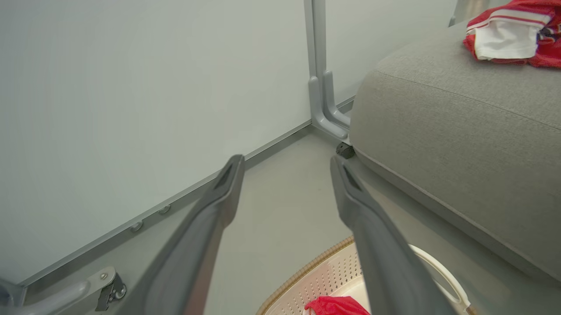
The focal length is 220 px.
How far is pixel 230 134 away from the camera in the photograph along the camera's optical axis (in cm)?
63.7

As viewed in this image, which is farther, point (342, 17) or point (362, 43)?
point (362, 43)

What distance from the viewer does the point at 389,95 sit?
1.474 ft

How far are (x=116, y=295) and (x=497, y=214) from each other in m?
0.80

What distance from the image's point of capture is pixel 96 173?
47.1cm

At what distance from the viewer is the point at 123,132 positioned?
0.47 meters

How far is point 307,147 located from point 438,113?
47.0cm

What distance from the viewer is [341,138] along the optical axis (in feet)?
2.37

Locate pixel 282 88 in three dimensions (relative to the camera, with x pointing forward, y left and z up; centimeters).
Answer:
(66.9, -0.4, 19.3)

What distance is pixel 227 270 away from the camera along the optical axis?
1.680 feet

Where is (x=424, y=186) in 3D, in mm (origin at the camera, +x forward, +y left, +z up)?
(457, -312, -78)

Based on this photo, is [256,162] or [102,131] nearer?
[102,131]

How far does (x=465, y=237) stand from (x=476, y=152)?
0.27 meters

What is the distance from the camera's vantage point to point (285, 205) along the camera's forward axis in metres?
0.63

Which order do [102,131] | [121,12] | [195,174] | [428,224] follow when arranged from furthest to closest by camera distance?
1. [195,174]
2. [428,224]
3. [102,131]
4. [121,12]

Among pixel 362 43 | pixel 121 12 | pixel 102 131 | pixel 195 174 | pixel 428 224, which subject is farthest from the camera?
pixel 362 43

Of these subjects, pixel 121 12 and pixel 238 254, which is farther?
pixel 238 254

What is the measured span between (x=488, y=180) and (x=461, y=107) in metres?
0.13

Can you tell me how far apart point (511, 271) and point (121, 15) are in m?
0.93

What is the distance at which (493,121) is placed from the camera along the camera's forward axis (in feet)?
1.04

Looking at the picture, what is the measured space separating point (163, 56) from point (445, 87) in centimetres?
55.6

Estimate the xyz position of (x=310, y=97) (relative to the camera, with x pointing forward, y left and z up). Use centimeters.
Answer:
(74.8, -10.2, 18.5)

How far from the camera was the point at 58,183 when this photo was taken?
0.43 meters
